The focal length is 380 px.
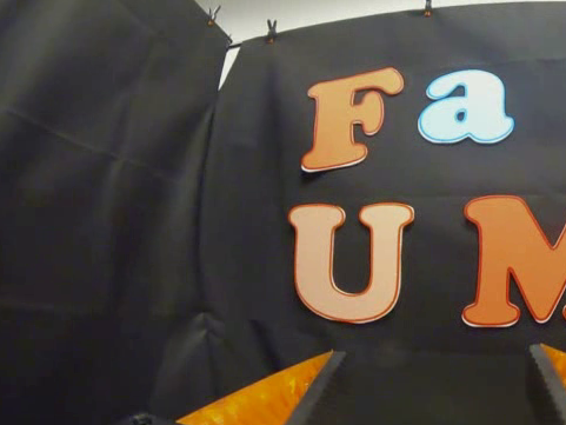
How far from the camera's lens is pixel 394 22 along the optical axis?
999 mm

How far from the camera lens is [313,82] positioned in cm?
106.7

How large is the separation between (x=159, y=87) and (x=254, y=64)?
36.9 cm

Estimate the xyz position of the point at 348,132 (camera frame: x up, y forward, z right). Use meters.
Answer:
(0.234, 0.942, 0.164)

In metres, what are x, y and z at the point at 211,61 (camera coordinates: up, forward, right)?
(0.570, 1.221, -0.291)

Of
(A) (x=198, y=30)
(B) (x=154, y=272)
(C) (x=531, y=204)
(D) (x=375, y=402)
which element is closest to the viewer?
(C) (x=531, y=204)

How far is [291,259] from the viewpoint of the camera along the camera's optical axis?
3.111 feet

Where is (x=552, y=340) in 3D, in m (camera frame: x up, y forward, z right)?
(-0.317, 0.574, 0.507)

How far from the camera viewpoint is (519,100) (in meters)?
0.719

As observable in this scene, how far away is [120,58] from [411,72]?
801mm

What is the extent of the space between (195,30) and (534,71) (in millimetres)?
1084

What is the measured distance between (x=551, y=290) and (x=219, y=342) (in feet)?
2.689

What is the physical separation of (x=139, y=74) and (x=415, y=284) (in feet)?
3.067

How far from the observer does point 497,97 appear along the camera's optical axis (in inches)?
29.45

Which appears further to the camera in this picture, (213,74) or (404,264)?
(213,74)

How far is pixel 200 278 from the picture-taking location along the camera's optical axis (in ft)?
3.314

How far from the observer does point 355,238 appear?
853 mm

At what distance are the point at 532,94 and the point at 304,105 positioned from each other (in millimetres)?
627

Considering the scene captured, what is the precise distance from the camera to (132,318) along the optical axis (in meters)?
0.822

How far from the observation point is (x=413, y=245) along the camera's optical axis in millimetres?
785

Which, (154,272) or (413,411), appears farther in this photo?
(154,272)

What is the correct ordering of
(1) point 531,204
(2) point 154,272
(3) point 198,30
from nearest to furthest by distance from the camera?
1. (1) point 531,204
2. (2) point 154,272
3. (3) point 198,30

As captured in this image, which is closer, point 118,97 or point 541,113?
point 541,113
